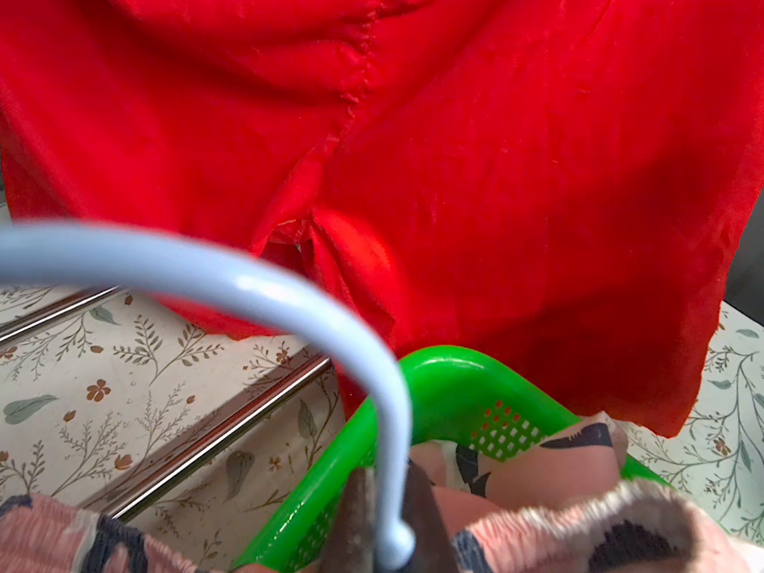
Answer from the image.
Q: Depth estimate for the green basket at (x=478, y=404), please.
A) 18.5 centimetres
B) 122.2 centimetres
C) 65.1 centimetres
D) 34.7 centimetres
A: D) 34.7 centimetres
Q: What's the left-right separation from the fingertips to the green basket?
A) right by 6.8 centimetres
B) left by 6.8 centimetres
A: A) right by 6.8 centimetres
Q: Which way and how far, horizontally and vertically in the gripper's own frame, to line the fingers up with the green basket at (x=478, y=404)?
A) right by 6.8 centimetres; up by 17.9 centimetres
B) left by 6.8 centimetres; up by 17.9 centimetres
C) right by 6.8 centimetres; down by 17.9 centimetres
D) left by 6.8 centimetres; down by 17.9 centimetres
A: C) right by 6.8 centimetres; down by 17.9 centimetres
